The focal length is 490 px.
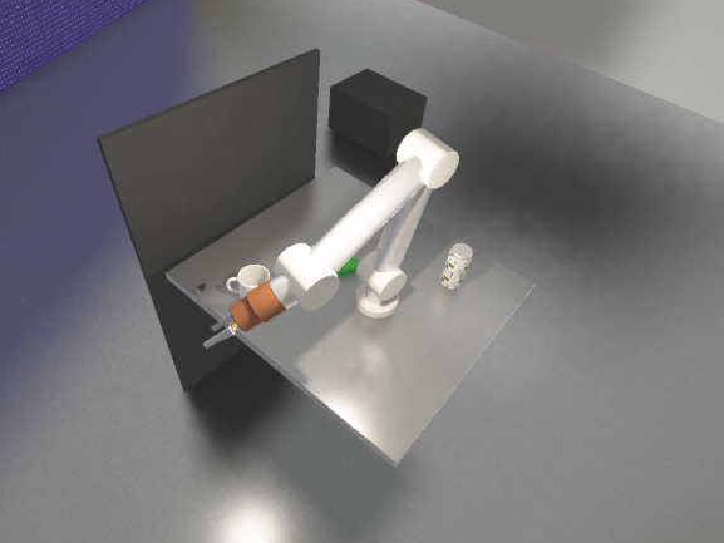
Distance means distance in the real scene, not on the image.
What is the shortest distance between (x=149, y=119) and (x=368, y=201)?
64.9 cm

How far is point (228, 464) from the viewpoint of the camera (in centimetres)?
195.5

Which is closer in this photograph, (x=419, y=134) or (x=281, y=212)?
(x=419, y=134)

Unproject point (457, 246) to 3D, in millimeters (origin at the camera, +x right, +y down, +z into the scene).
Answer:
(285, -75, 1453)

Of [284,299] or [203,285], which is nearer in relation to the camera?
[284,299]

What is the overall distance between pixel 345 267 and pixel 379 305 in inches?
7.15

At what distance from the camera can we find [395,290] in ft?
4.520

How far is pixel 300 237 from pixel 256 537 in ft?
3.691

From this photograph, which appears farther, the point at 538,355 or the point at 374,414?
the point at 538,355

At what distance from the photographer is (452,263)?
4.776ft

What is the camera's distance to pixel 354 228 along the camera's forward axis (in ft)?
3.420

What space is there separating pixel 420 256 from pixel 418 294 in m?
0.165

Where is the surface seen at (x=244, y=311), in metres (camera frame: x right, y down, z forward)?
(-0.244, 0.083, 1.009)

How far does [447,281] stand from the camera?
1.511 metres

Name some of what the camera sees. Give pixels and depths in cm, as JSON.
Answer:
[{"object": "jar", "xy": [456, 266], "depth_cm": 145.3}]

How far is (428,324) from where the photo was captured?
4.705 ft

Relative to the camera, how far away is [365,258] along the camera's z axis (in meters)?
1.358

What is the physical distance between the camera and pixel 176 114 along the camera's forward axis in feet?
4.352
